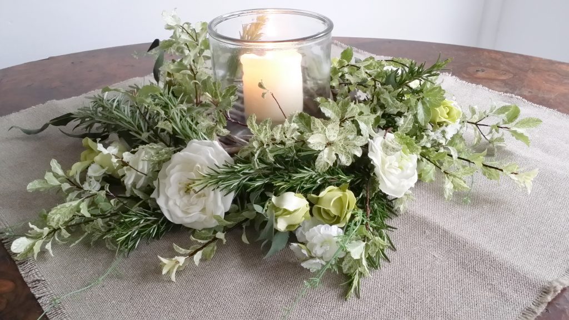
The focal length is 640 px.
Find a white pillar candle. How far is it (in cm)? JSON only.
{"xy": [275, 82], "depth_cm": 77.0}
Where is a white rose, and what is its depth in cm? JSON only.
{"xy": [184, 176], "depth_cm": 68.9}
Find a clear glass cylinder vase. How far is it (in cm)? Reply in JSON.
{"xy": [273, 60], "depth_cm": 75.8}
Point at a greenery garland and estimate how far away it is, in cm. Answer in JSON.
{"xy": [267, 162], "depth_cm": 70.2}
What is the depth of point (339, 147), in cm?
67.4
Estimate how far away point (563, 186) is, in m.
0.788
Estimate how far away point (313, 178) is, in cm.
69.6
